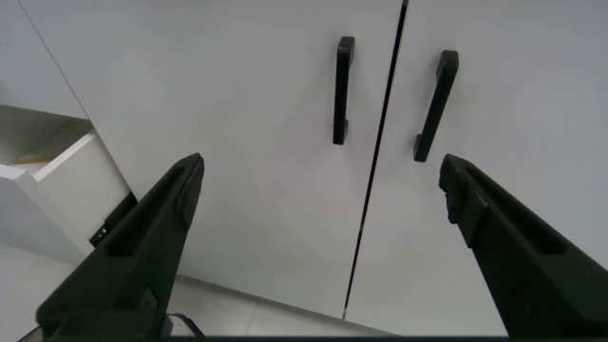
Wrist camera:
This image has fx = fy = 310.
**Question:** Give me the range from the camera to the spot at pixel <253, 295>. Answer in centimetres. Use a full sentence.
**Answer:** The camera sees the spot at pixel <253, 295> at a depth of 73.1 centimetres.

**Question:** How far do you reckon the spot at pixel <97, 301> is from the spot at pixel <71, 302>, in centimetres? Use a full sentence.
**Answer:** The estimated distance from the spot at pixel <71, 302> to the spot at pixel <97, 301> is 0.5 centimetres.

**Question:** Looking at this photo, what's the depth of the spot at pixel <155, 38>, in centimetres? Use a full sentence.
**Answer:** In this image, the depth of the spot at pixel <155, 38> is roughly 31.1 centimetres.

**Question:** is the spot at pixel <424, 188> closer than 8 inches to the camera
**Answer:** Nope.

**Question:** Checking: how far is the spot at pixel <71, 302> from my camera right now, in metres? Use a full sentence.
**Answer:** The camera sees the spot at pixel <71, 302> at a depth of 0.065 metres.

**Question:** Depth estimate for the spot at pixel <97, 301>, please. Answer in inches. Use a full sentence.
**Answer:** From the viewpoint of this photo, the spot at pixel <97, 301> is 2.6 inches away.

